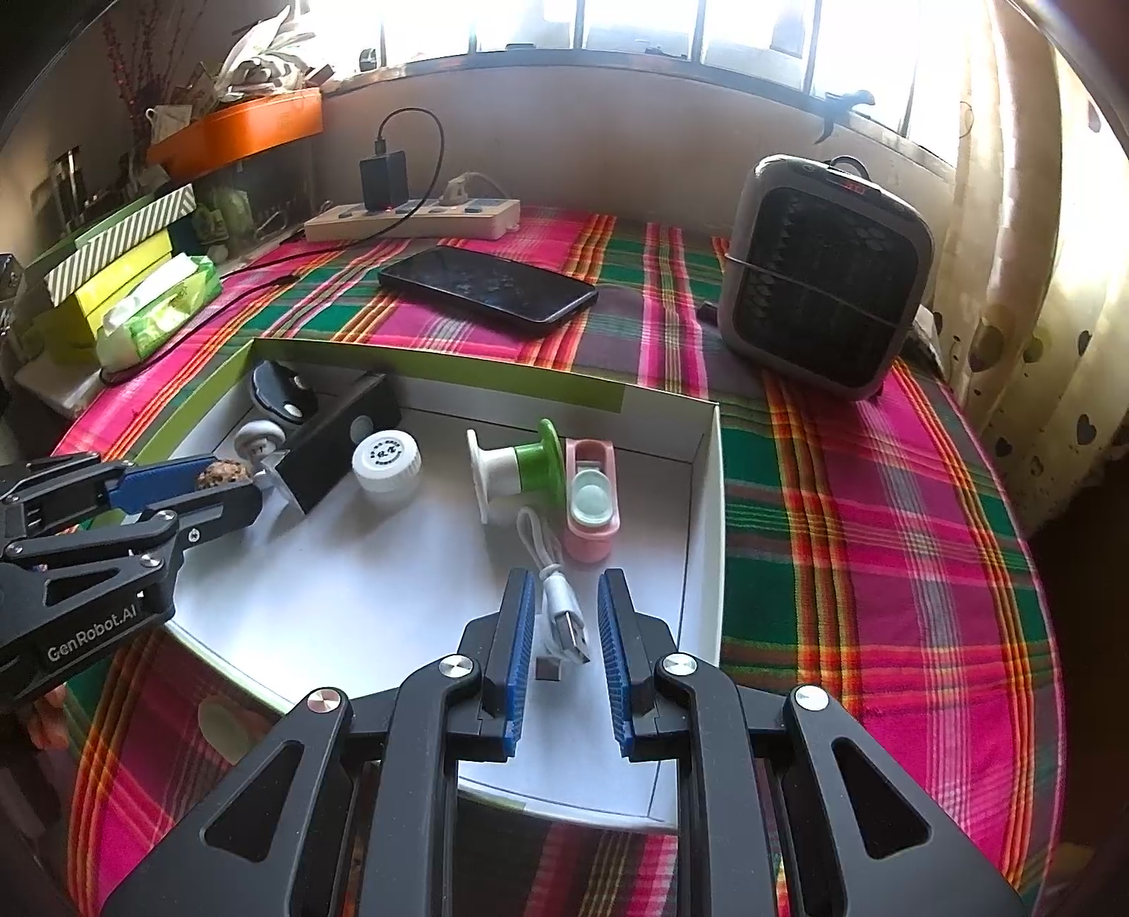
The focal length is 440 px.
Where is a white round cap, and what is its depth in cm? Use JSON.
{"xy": [386, 460], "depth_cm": 15.4}
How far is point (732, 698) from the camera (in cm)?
6.6
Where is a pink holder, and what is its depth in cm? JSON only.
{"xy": [590, 520], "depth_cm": 13.8}
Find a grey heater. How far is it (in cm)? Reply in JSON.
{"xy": [829, 262], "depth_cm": 17.7}
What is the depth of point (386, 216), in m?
0.37
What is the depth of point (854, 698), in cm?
11.7
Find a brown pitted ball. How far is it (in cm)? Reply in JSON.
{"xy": [221, 472], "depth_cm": 13.4}
